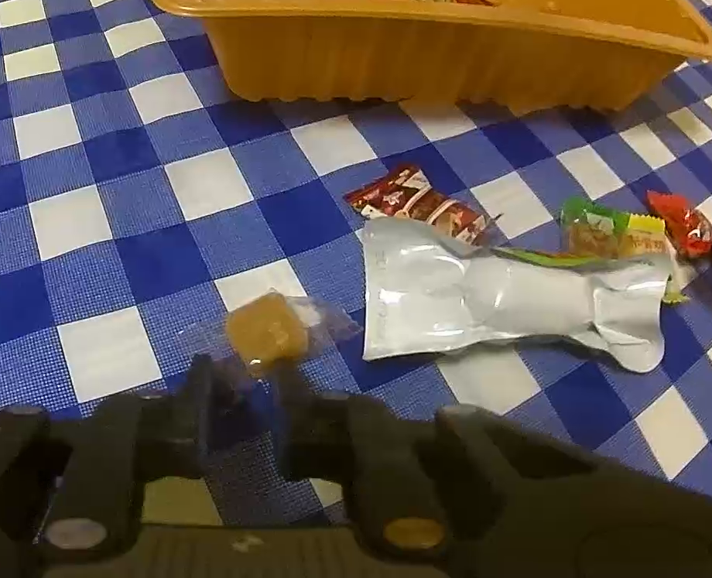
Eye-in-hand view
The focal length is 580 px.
The surface at (692, 12) has a depth from the camera of 24.6 centimetres.
The surface at (234, 210) has a depth from the camera of 21.0 centimetres.
The surface at (57, 182) has a depth from the camera of 20.0 centimetres.
The surface at (454, 13) has a depth from the camera of 19.1 centimetres.
The surface at (316, 80) has a depth from the camera of 23.1 centimetres.
The surface at (169, 222) has a depth from the camera of 20.1 centimetres.
The range from the camera to the surface at (306, 470) is 10.0 centimetres.
distance from the surface at (234, 210) to the surface at (454, 13) is roughly 11.1 centimetres
